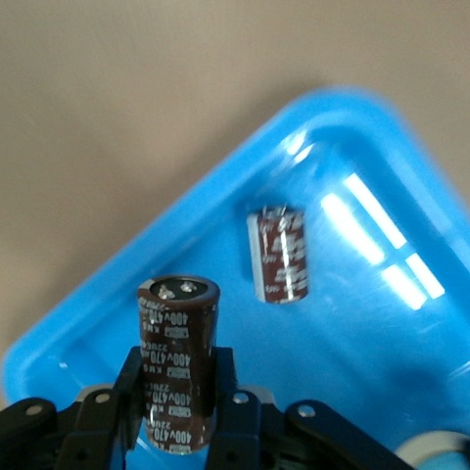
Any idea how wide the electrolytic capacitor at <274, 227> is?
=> approx. 27 millimeters
